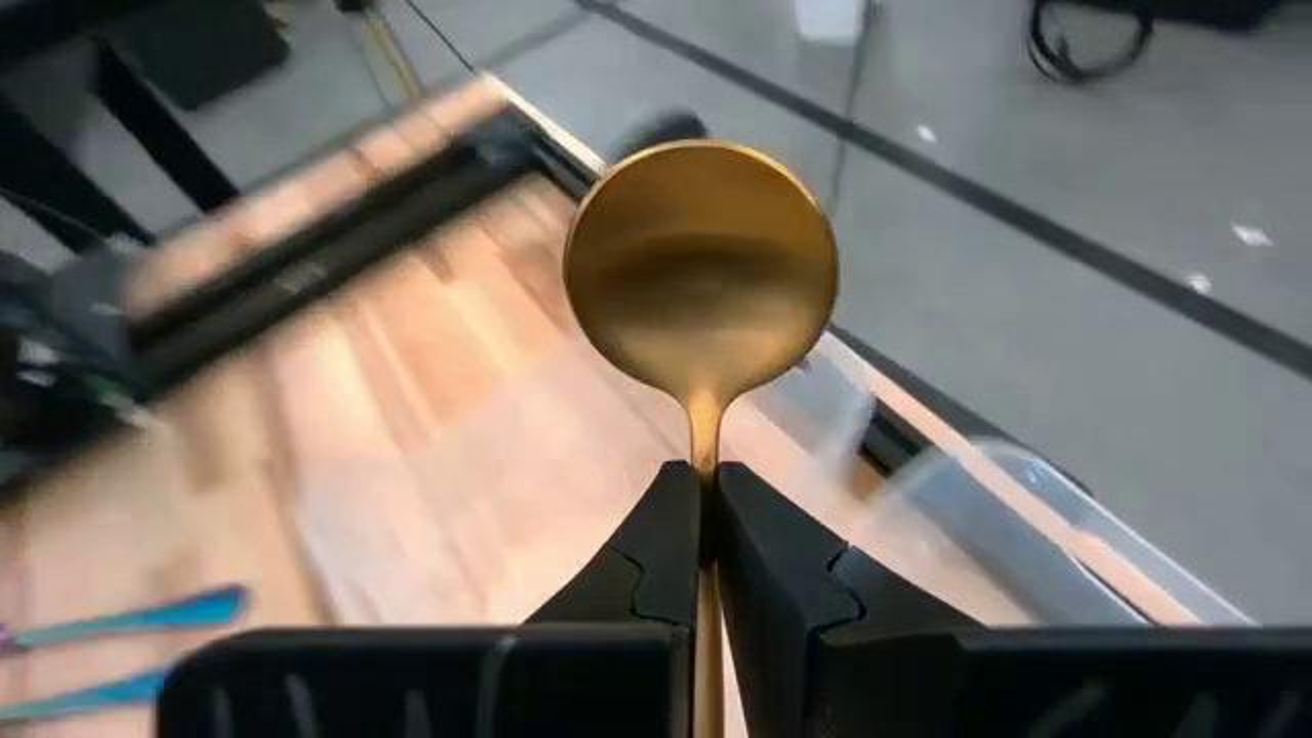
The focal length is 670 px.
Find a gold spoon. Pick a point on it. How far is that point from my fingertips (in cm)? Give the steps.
Where the fingertips would meet: at (715, 487), depth ≈ 10.9 cm
Gold spoon: at (700, 253), depth ≈ 10.3 cm
Forward = object depth - fingertip depth = 10.3 - 10.9 = -0.6 cm
Right of the fingertips ≈ -0.3 cm
Down from the fingertips ≈ -3.7 cm
Distance = √(forward² + right² + down²) = √((-0.6)² + (-0.3)² + (-3.7)²) = 3.8 cm
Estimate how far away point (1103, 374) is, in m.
1.196
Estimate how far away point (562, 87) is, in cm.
220.8
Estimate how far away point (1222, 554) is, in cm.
98.0
